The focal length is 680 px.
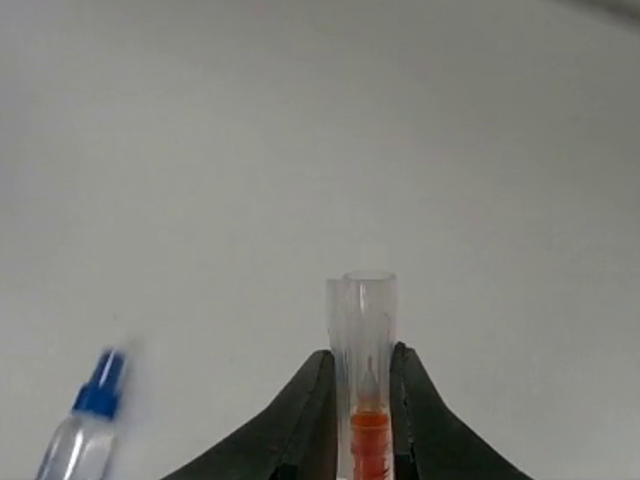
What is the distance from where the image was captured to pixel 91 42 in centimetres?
57.4

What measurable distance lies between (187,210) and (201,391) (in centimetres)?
12.8

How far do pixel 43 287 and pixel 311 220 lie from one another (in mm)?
185

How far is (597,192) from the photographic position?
0.39 m

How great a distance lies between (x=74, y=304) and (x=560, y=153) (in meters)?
0.32

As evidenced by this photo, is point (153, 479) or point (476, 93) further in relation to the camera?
point (476, 93)

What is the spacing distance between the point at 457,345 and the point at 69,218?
28.5cm

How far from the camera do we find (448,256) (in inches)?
15.49

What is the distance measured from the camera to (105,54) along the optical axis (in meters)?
0.56

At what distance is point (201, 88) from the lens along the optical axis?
515 mm

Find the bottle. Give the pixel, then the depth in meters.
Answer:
(83,436), 0.380 meters

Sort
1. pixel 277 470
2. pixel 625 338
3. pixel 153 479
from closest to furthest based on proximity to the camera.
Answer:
pixel 277 470 → pixel 625 338 → pixel 153 479

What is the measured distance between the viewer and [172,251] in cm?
45.0

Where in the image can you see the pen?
(366,479)

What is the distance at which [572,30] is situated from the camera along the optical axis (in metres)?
0.45

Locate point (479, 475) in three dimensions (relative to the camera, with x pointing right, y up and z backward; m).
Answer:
(0.019, -0.028, -0.077)

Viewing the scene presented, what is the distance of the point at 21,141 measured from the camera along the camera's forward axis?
0.54 meters

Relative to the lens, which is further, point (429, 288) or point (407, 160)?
point (407, 160)

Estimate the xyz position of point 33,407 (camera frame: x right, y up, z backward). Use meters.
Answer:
(-0.172, -0.102, -0.422)
